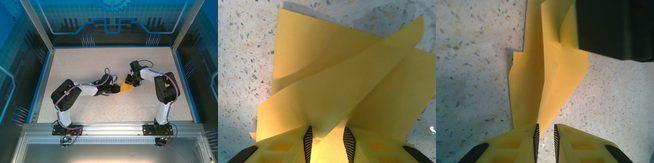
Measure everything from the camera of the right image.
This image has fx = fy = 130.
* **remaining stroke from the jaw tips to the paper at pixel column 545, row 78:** 4.8 cm.
